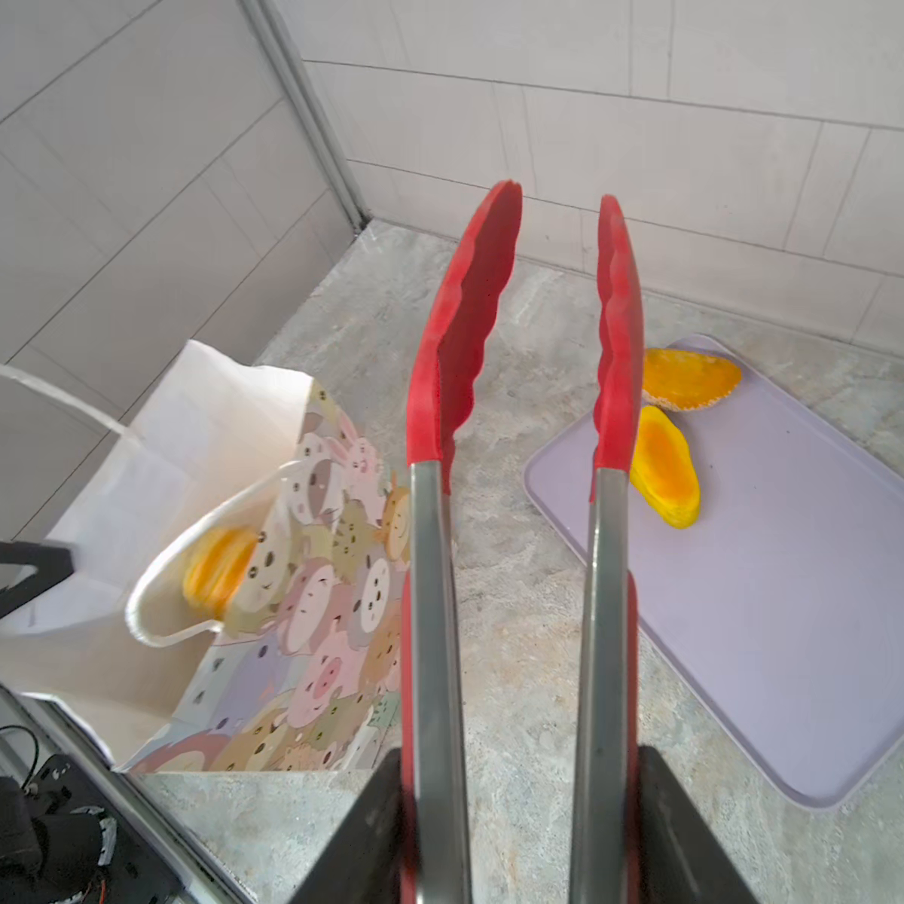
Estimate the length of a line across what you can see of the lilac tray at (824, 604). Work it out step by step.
True size ≈ 26.9 cm
Edge pixels: (686, 682), (889, 469)
Size in the image = √((889 − 686)² + (682 − 469)²) = 294 px
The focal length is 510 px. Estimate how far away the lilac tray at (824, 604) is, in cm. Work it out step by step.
Depth = focal length × true size ÷ size in the image = 510 × 26.9 ÷ 294 = 46.7 cm
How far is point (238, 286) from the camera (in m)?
0.722
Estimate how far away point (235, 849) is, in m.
0.450
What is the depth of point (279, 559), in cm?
27.7
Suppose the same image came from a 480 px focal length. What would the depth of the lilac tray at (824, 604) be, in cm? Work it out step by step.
Depth = focal length × true size ÷ size in the image = 480 × 26.9 ÷ 294 = 43.9 cm
